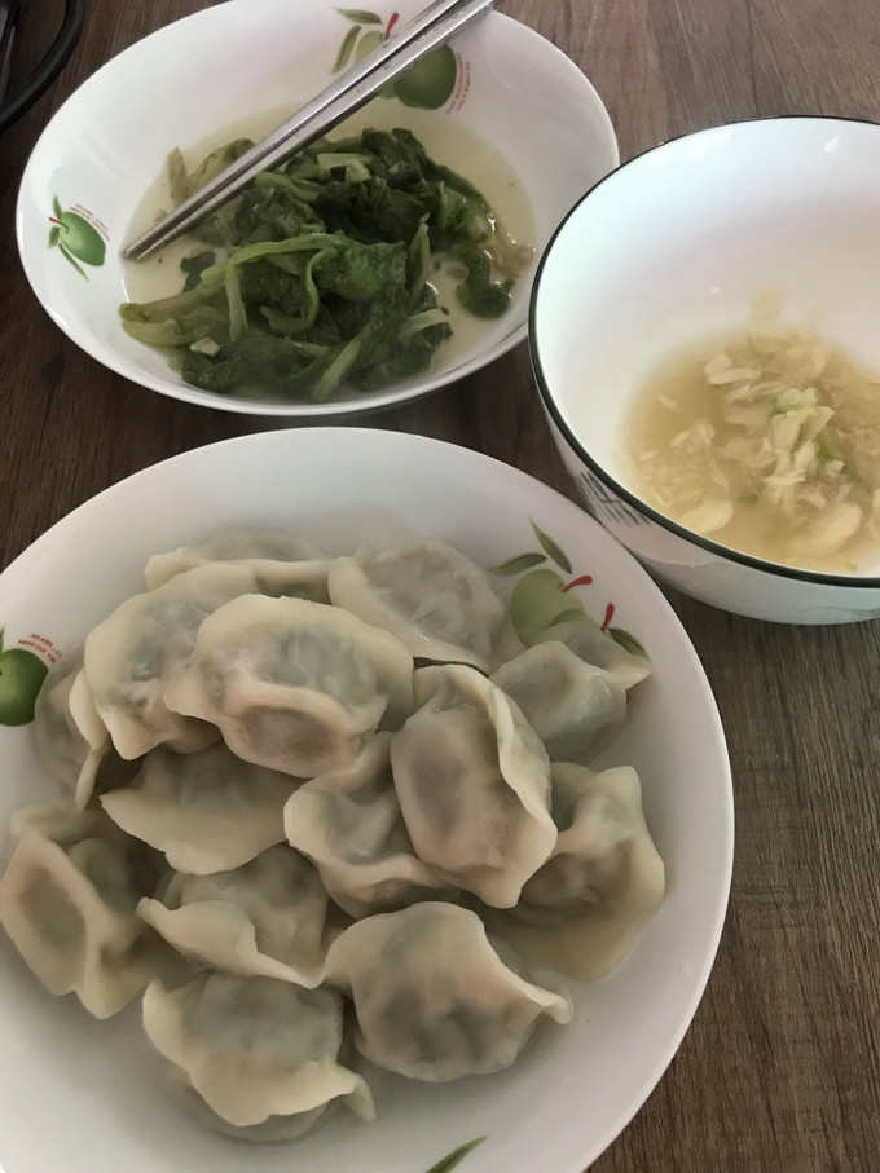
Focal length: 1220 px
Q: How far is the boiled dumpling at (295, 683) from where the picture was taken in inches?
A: Roughly 12.8 in from the viewpoint.
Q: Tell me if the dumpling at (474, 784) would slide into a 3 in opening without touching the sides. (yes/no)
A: Yes
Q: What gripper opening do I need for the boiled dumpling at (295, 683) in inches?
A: Best guess: 1.8 in.
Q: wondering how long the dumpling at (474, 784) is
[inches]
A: Roughly 2.5 in.
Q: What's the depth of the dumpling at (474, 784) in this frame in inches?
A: Maybe 12.4 in.
